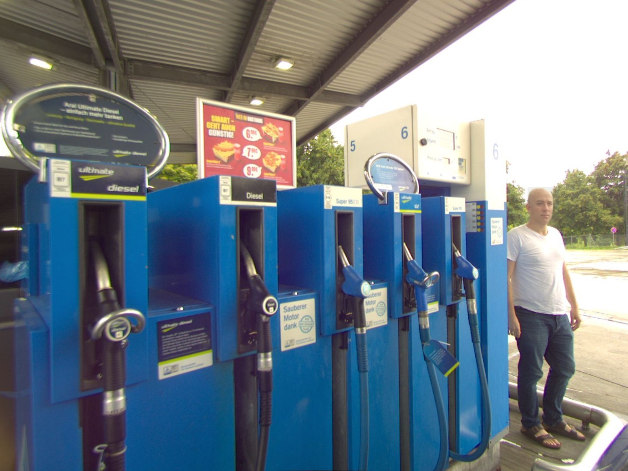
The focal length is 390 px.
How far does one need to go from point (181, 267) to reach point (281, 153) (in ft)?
3.61

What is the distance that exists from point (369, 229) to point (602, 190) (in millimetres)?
57989

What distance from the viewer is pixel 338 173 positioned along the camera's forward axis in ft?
5.28

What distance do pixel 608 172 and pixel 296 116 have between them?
60584 millimetres

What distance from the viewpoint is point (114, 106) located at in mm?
1026

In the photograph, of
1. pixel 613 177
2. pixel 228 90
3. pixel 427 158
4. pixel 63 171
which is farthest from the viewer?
pixel 613 177

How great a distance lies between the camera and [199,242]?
2.11 meters

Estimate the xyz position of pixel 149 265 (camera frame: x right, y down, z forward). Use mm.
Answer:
(-943, 166, 2275)

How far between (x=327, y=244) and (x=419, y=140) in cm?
70

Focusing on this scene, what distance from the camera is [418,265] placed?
17.6m

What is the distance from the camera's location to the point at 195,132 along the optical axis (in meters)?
1.03

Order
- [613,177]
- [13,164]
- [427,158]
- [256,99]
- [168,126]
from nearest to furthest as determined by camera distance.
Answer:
[168,126] < [256,99] < [427,158] < [13,164] < [613,177]

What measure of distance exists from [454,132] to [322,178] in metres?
0.89

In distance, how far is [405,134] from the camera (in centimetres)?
189

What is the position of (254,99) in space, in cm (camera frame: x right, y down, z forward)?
(-23, -52, 155)

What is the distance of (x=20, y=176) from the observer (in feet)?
6.87

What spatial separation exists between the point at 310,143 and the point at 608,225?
59148mm

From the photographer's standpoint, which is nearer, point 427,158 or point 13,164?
point 427,158

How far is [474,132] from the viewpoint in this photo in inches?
86.5

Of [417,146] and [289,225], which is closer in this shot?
[289,225]

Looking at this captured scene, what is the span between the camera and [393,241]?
2.22 m

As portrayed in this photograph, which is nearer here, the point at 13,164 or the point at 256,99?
the point at 256,99

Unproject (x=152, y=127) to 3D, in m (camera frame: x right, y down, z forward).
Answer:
(-0.42, -0.27, 1.03)
